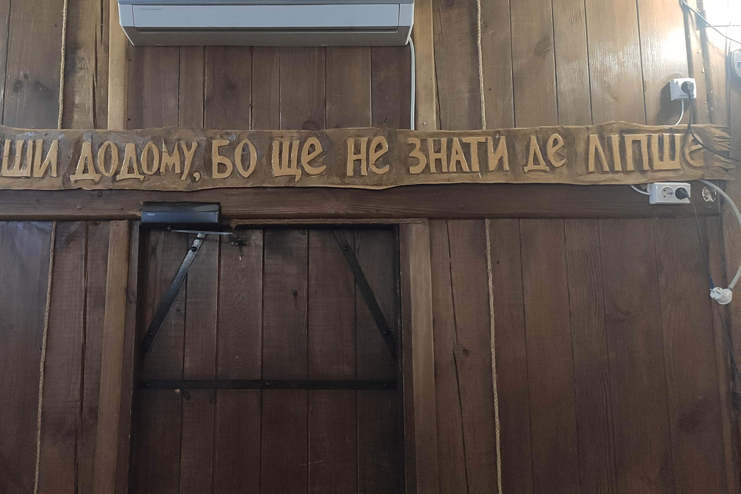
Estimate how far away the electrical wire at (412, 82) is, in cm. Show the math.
Endpoints: (411, 37), (413, 130)
True size ≈ 30.4 cm
Size in the image = √((413 − 411)² + (130 − 37)²) = 93 px
Focal length ≈ 670 px
Distance from the camera = focal length × true size ÷ size in the image = 670 × 30.4 ÷ 93 = 219.0 cm
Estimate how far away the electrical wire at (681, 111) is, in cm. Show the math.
Endpoints: (683, 99), (676, 125)
True size ≈ 8.8 cm
Size in the image = √((683 − 676)² + (125 − 99)²) = 27 px
Distance from the camera = focal length × true size ÷ size in the image = 670 × 8.8 ÷ 27 = 218.4 cm
